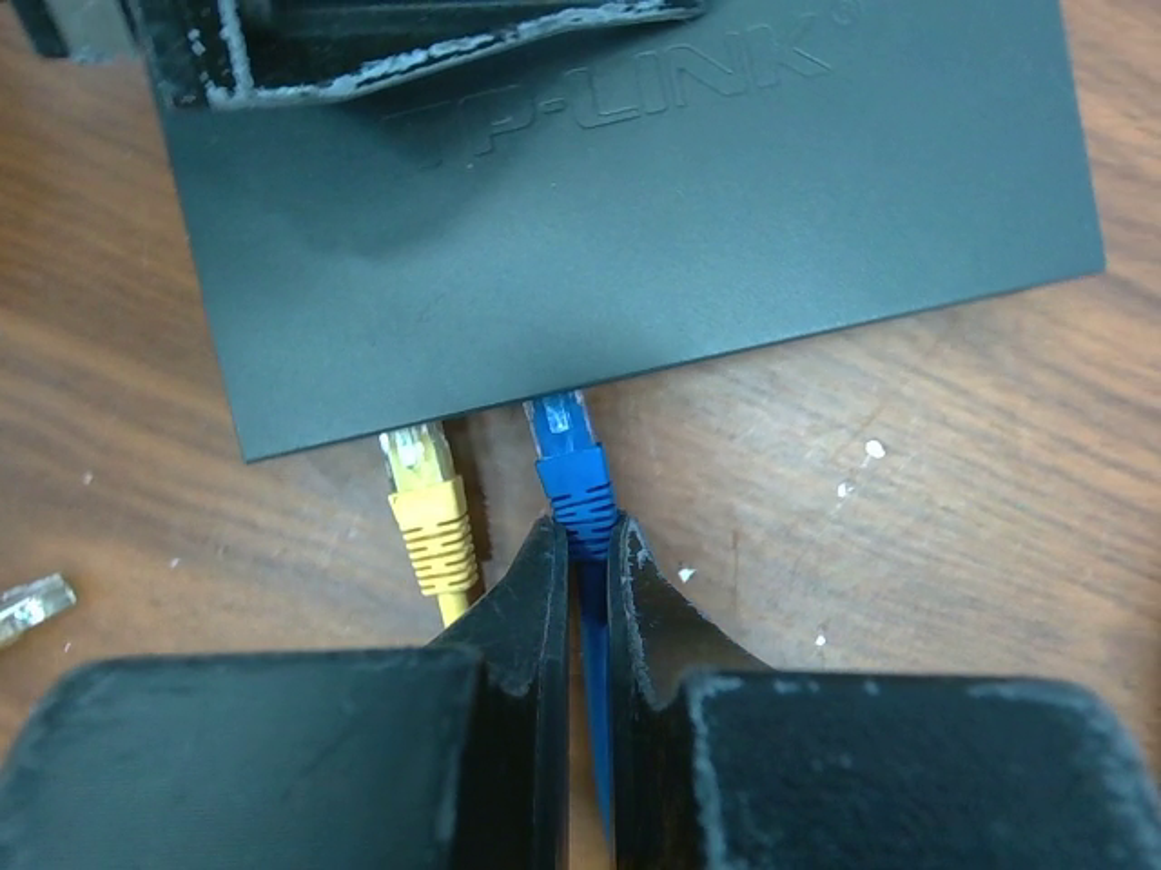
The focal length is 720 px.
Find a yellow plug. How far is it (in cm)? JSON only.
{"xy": [429, 506], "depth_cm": 13.9}
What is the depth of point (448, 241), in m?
0.127
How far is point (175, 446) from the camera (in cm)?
15.6
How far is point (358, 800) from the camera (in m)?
0.030
